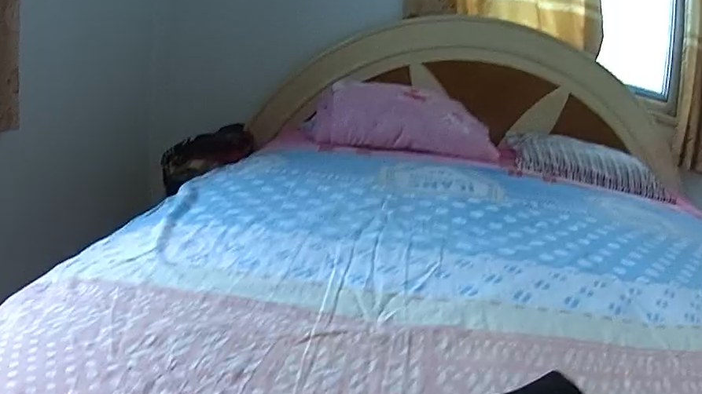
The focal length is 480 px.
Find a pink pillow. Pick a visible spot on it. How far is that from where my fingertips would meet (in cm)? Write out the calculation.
Where the fingertips would meet: pixel (336, 393), depth: about 13.1 cm
Pink pillow: pixel (384, 116), depth: about 148.4 cm
Ahead = object depth - fingertip depth = 148.4 - 13.1 = 135.3 cm
Right of the fingertips: about 15.2 cm
Down from the fingertips: about -52.0 cm
Straight-line distance = sqrt(ahead^2 + right^2 + down^2) = sqrt(135.3^2 + 15.2^2 + (-52.0)^2) = 145.7 cm
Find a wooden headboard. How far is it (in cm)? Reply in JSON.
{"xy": [516, 78], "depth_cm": 174.6}
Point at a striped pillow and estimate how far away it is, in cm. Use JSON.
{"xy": [572, 158], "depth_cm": 155.3}
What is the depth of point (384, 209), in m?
0.923
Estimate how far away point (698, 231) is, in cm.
111.5
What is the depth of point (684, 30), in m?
1.532
